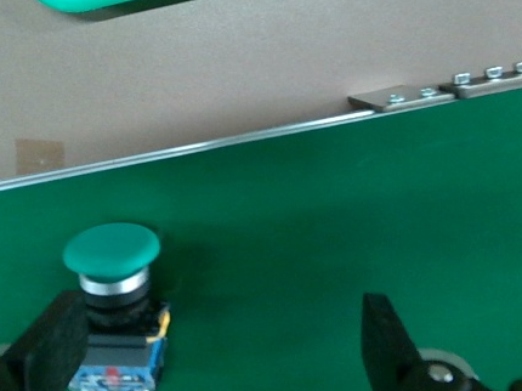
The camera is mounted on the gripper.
how far do I still have to push forward to be even with the green button at (108, 253)
(Unit: centimetres) Leave out the unit.
3.6
left/right + up/down from the gripper's centerline to the green button at (108, 253)
(Unit: centimetres) Leave out the unit. Count left and down as positive.
5.2, -0.6
